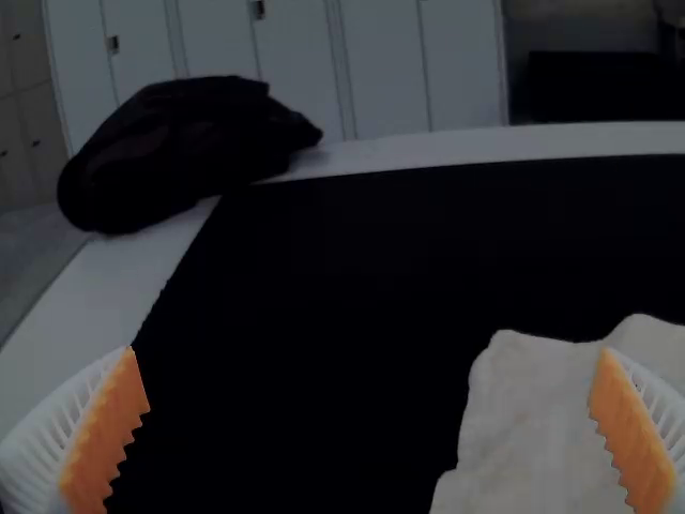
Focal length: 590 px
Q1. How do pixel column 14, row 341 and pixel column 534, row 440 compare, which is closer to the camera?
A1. pixel column 534, row 440

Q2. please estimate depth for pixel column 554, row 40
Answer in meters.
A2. around 3.73 m

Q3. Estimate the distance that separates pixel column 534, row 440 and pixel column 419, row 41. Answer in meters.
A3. around 3.32 m

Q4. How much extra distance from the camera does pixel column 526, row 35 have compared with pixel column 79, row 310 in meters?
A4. around 3.10 m

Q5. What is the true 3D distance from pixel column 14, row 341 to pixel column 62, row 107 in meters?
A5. around 3.60 m

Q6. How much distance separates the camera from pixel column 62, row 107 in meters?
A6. around 3.46 m

